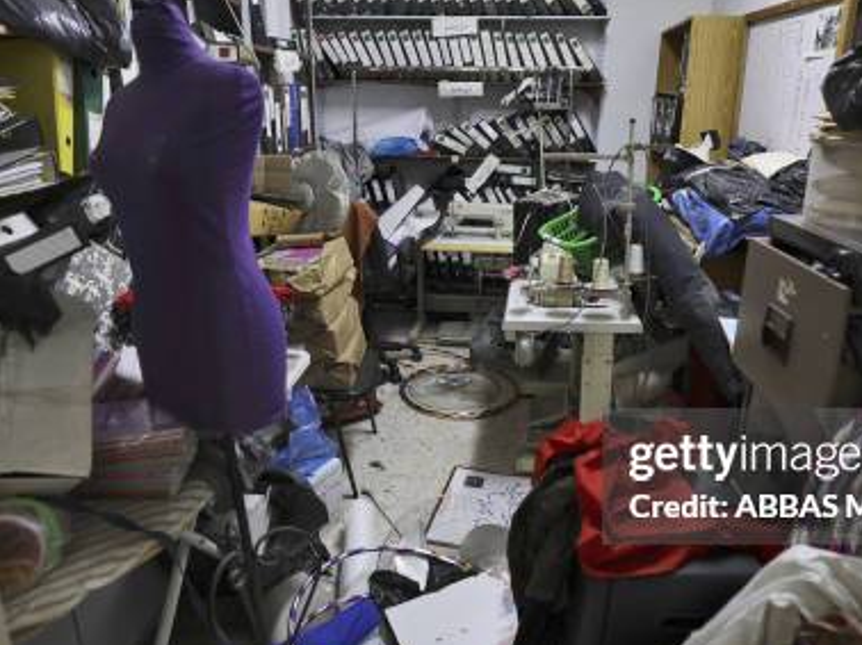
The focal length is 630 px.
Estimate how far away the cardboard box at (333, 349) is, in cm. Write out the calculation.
Edges: (344, 310), (344, 390)
True size ≈ 32.0 cm
Size in the image = 390 − 310 = 80 px
Depth = focal length × true size ÷ size in the image = 630 × 32.0 ÷ 80 = 252.0 cm
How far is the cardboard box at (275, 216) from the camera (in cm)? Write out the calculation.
Edges: (248, 218), (301, 218)
True size ≈ 22.4 cm
Size in the image = 301 − 248 = 53 px
Depth = focal length × true size ÷ size in the image = 630 × 22.4 ÷ 53 = 266.3 cm
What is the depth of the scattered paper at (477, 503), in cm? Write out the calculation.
Edges: (426, 541), (530, 479)
True size ≈ 42.7 cm
Size in the image = √((530 − 426)² + (541 − 479)²) = 121 px
Depth = focal length × true size ÷ size in the image = 630 × 42.7 ÷ 121 = 222.3 cm
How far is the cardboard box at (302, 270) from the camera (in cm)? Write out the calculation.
Edges: (267, 275), (354, 260)
True size ≈ 33.8 cm
Size in the image = √((354 − 267)² + (275 − 260)²) = 88 px
Depth = focal length × true size ÷ size in the image = 630 × 33.8 ÷ 88 = 242.0 cm
